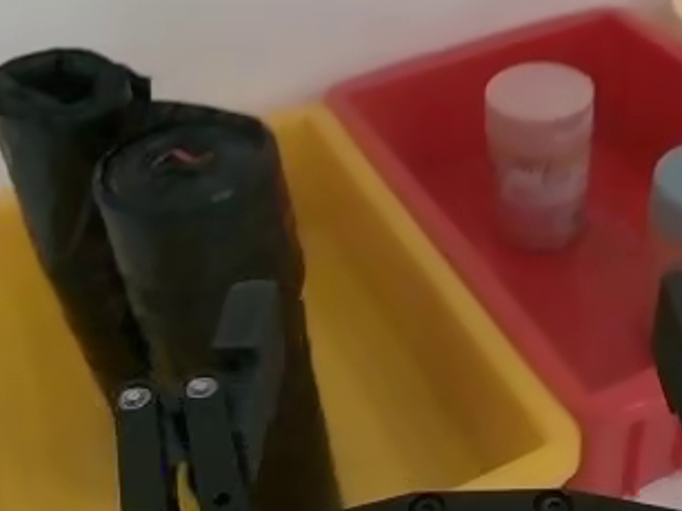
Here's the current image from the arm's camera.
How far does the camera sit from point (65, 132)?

27.3 cm.

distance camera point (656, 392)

27.7 cm.

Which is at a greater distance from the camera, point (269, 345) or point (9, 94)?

Point (9, 94).

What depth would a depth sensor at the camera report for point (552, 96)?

40.0 cm.

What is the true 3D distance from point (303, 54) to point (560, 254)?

16.4 cm.

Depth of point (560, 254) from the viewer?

44.1 cm.

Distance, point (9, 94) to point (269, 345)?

16.0 cm.

